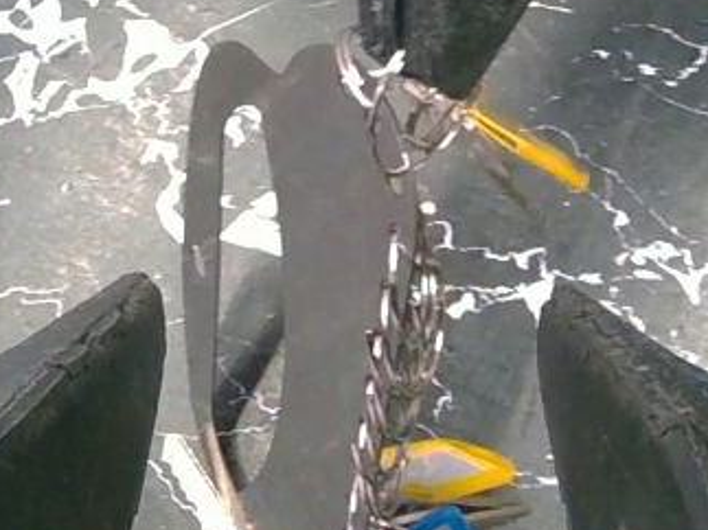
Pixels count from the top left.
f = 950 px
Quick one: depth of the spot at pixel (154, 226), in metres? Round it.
0.26 m

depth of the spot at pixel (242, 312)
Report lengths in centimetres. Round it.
26 cm

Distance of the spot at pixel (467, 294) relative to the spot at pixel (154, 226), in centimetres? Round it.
9 cm

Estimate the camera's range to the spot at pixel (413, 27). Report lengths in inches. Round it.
5 in

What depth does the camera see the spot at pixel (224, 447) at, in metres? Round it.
0.25 m

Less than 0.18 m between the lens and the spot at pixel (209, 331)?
no

